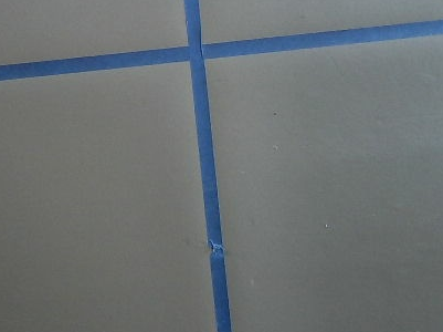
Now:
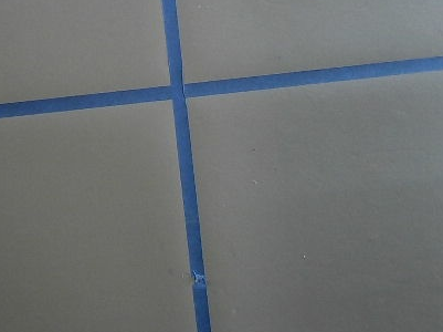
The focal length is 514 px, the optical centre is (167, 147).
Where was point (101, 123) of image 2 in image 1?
[115, 85]
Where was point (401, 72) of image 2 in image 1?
[429, 33]
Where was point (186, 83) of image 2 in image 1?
[204, 44]
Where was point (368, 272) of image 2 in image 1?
[392, 242]
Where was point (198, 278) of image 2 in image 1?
[215, 247]
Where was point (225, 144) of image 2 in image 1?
[245, 108]
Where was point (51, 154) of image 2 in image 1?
[63, 118]
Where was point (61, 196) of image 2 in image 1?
[73, 162]
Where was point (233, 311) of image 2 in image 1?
[252, 282]
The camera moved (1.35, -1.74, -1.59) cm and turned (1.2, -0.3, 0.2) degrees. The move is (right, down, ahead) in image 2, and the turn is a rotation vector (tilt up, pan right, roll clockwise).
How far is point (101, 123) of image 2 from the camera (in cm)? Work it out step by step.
In image 1: (115, 85)
Lens distortion: small
Without the rotation = (115, 85) rotated by (-1.2, 0.3, -0.2) degrees = (118, 96)
Parallax in y = 96 - 123 = -27 px
Pixels from centre = 96 - 147 = -51 px
Depth = (focal length * move down - pixels from centre * move ahead) / parallax = (514 * (-1.74) - (-51) * (-1.59)) / (-27) = (-894.36 - 81.09) / (-27) = -975.45 / (-27) = 36.1 cm
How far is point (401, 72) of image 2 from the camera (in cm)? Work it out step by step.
In image 1: (429, 33)
Lens distortion: small
Without the rotation = (429, 33) rotated by (-1.2, 0.3, -0.2) degrees = (431, 43)
Parallax in x = 431 - 401 = 30 px
Pixels from centre = 431 - 167 = 264 px
Depth = (focal length * move right - pixels from centre * move ahead) / parallax = (514 * 1.35 - 264 * (-1.59)) / 30 = (693.9 - (-419.76)) / 30 = 1113.66 / 30 = 37.1 cm
